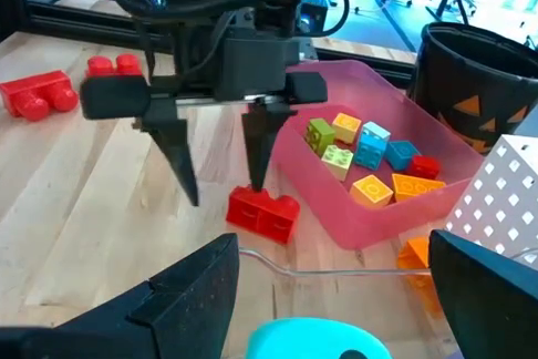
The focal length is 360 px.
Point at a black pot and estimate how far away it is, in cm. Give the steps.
Location: (487, 88)
Endpoints: (422, 34), (526, 115)
Apparent span = √((526 - 422)² + (115 - 34)²) = 132 px
True span ≈ 16.0 cm
Distance = focal length · true span / apparent span = 360 · 16.0 / 132 = 43.6 cm
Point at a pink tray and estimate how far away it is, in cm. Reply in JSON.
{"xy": [337, 219], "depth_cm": 33.5}
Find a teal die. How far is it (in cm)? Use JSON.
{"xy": [310, 354], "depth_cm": 18.2}
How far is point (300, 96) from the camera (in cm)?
29.8
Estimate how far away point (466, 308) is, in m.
0.087
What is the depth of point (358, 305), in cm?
30.5
